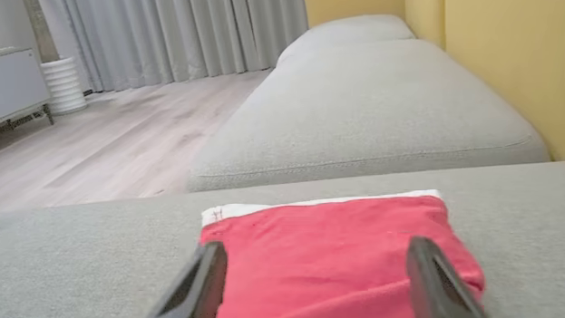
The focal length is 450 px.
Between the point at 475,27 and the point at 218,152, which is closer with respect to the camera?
the point at 218,152

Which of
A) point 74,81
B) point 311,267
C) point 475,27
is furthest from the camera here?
point 74,81

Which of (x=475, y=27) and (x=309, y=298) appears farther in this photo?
(x=475, y=27)

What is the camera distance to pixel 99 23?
4.02m

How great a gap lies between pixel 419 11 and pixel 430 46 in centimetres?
72.7

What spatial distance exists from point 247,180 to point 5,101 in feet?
8.64

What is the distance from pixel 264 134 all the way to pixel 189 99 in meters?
2.53

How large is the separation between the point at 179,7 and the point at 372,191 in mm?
3793

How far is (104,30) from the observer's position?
403.4 cm

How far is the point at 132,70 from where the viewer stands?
4.11 metres

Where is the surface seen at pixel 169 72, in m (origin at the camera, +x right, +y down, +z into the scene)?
(-0.975, -0.740, 4.081)

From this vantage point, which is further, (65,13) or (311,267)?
(65,13)

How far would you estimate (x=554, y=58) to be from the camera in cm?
63.5

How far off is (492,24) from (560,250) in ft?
2.63

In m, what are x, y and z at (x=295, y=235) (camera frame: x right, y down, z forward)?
(0.008, 0.046, 0.268)

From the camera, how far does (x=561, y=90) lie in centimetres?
61.4

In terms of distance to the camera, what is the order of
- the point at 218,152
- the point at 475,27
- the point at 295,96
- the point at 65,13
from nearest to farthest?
the point at 218,152, the point at 295,96, the point at 475,27, the point at 65,13

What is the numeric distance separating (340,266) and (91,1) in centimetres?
427.5

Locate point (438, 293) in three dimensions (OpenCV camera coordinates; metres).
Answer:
(0.032, 0.027, 0.086)

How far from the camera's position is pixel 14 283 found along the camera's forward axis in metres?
0.36

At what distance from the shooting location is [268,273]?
0.24m

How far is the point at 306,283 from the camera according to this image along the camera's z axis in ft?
0.76

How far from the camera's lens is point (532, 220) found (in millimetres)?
316
